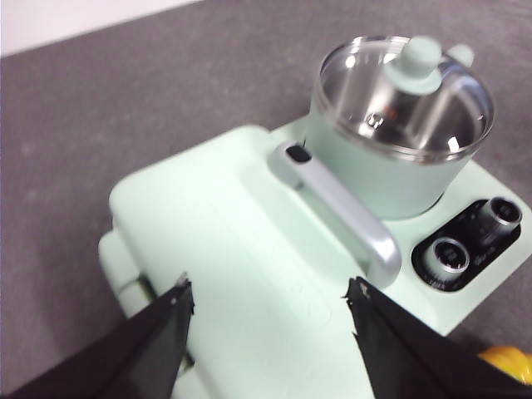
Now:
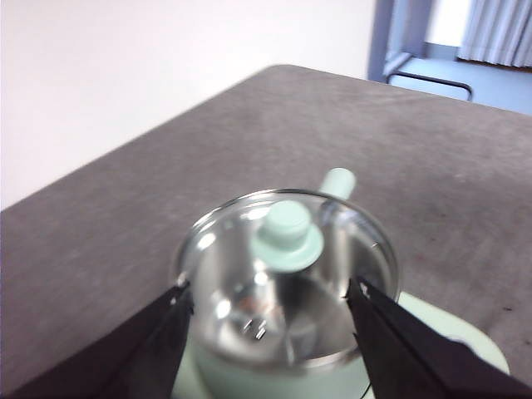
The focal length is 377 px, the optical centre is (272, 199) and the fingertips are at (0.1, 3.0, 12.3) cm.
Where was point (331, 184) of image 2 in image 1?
[457, 51]
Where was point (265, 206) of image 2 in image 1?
[399, 48]
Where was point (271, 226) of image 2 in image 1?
[410, 53]
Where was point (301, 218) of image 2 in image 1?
[436, 52]
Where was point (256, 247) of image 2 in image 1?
[388, 72]
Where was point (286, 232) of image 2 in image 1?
[420, 60]
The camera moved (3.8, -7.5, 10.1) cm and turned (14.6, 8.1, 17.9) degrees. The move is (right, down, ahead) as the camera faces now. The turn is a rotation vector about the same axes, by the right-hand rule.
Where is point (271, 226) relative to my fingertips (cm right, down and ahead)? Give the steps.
Same point in image 1: (410, 53)
Lens distortion: small
Without the rotation = (410, 53) rotated by (-14.6, -8.1, -17.9) degrees = (314, 134)
Parallax in y = 134 - 226 = -92 px
Pixels from centre = 134 - 199 = -65 px
Depth = (focal length * move down - pixels from centre * move ahead) / parallax = (377 * (-7.5) - (-65) * 10.1) / (-92) = (-2827.5 - (-656.5)) / (-92) = -2171 / (-92) = 23.6 cm
Right of the camera = (x - centre x) * depth / focal length = (271 - 272) * 23.6 / 377 = -0.1 cm
Down from the camera = (y - centre y) * depth / focal length = (226 - 199) * 23.6 / 377 = 1.7 cm
Offset = (right, down, depth) - fingertips = (-0.1, 1.7, 23.6) - (0.1, 3.0, 12.3) = (-0.2, -1.3, 11.3) cm
Between the fingers? no
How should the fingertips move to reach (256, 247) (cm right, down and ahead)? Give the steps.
Same point in image 1: (388, 72)
Lens distortion: small
Without the rotation = (388, 72) rotated by (-14.6, -8.1, -17.9) degrees = (301, 154)
Parallax in y = 154 - 247 = -93 px
Pixels from centre = 154 - 199 = -45 px
Depth = (focal length * move down - pixels from centre * move ahead) / parallax = (377 * (-7.5) - (-45) * 10.1) / (-93) = (-2827.5 - (-454.5)) / (-93) = -2373 / (-93) = 25.5 cm
Right of the camera = (x - centre x) * depth / focal length = (256 - 272) * 25.5 / 377 = -1.1 cm
Down from the camera = (y - centre y) * depth / focal length = (247 - 199) * 25.5 / 377 = 3.2 cm
Offset = (right, down, depth) - fingertips = (-1.1, 3.2, 25.5) - (0.1, 3.0, 12.3) = (-1.2, 0.2, 13.2) cm
Between the fingers? no
